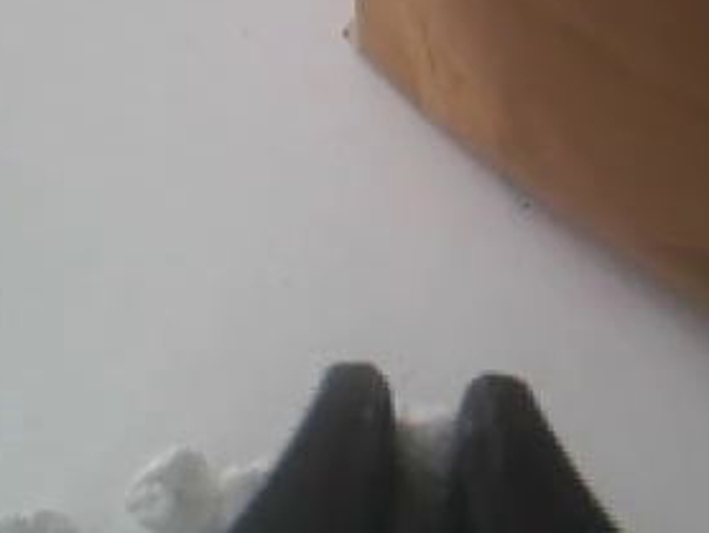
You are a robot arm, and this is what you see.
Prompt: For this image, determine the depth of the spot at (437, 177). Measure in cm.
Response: That's 40.3cm.

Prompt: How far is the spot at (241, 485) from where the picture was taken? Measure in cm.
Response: Its depth is about 36.2cm.

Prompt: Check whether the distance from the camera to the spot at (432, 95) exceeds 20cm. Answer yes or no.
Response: Yes.

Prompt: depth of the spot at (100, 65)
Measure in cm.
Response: 44.1cm or so.

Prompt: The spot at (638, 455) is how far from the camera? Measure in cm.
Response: That's 35.3cm.

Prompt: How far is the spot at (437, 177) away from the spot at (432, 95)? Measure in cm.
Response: Roughly 2.8cm in a straight line.

